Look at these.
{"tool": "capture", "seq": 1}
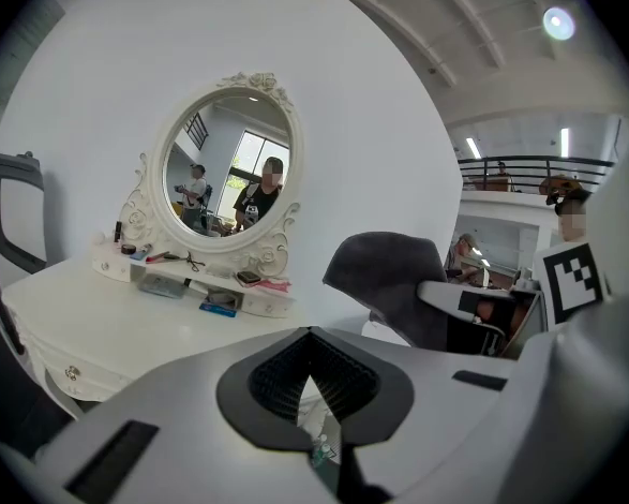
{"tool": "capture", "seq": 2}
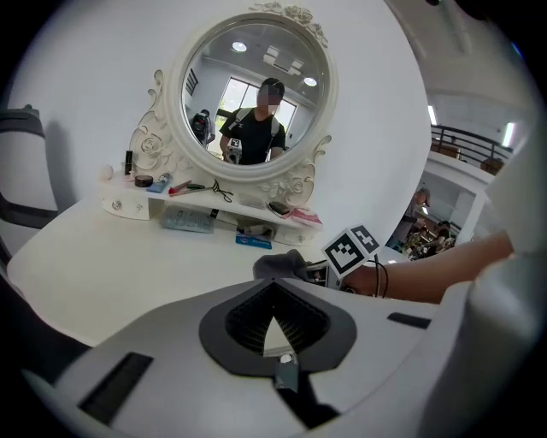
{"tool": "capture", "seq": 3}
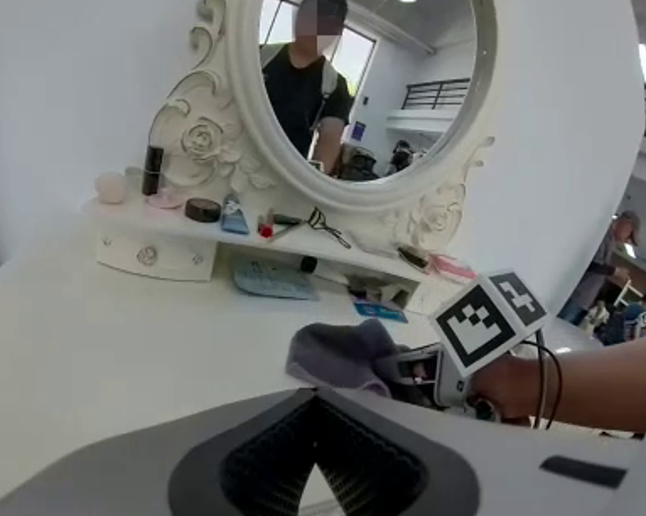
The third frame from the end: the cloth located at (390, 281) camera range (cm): 17.1
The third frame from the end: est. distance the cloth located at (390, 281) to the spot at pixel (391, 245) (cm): 4.1
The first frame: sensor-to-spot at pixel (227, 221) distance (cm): 53.6
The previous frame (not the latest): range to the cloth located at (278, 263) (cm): 29.7
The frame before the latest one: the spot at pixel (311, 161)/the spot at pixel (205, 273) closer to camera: spot at pixel (205, 273)
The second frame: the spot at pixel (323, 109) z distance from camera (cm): 35.0
